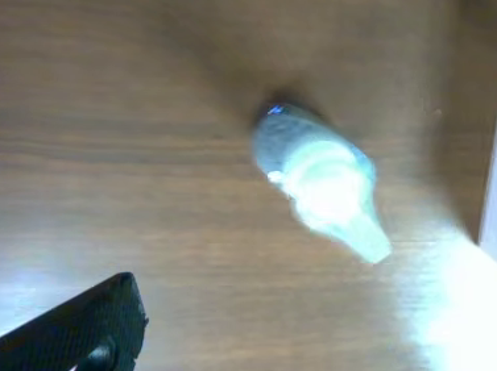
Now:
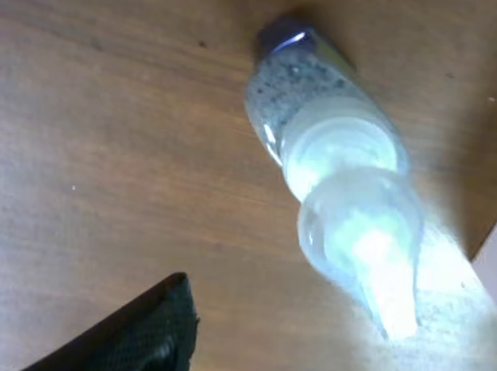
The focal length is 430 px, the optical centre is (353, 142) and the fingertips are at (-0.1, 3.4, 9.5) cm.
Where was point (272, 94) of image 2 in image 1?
[267, 145]
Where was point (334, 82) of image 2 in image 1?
[303, 126]
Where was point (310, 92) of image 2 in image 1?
[290, 137]
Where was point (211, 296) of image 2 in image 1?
[273, 335]
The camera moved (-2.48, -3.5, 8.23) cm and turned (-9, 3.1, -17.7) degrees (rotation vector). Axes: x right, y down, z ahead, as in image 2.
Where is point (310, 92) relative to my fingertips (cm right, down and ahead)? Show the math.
Match in image 1: (290, 137)
Lens distortion: small
With the camera's turn undone = (290, 137) rotated by (9, -3.1, 17.7) degrees = (280, 46)
Disparity in y = 46 - 92 = -46 px
Pixels from centre = 46 - 142 = -96 px
Depth = (focal length * move down - pixels from centre * move ahead) / disparity = (430 * (-3.5) - (-96) * 8.23) / (-46) = (-1505 - (-790.08)) / (-46) = -714.92 / (-46) = 15.5 cm
Right of the camera = (x - centre x) * depth / focal length = (310 - 353) * 15.5 / 430 = -1.6 cm
Down from the camera = (y - centre y) * depth / focal length = (92 - 142) * 15.5 / 430 = -1.8 cm
Offset = (right, down, depth) - fingertips = (-1.6, -1.8, 15.5) - (-0.1, 3.4, 9.5) = (-1.5, -5.2, 6.0) cm
Between the fingers? no
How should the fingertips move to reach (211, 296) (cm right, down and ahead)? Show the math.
Match in image 1: (273, 335)
Lens distortion: small
With the camera's turn undone = (273, 335) rotated by (9, -3.1, 17.7) degrees = (211, 227)
Disparity in y = 227 - 296 = -69 px
Pixels from centre = 227 - 142 = 85 px
Depth = (focal length * move down - pixels from centre * move ahead) / disparity = (430 * (-3.5) - 85 * 8.23) / (-69) = (-1505 - 699.55) / (-69) = -2204.55 / (-69) = 32.0 cm
Right of the camera = (x - centre x) * depth / focal length = (211 - 353) * 32.0 / 430 = -10.6 cm
Down from the camera = (y - centre y) * depth / focal length = (296 - 142) * 32.0 / 430 = 11.5 cm
Offset = (right, down, depth) - fingertips = (-10.6, 11.5, 32.0) - (-0.1, 3.4, 9.5) = (-10.5, 8.1, 22.5) cm
Between the fingers? no
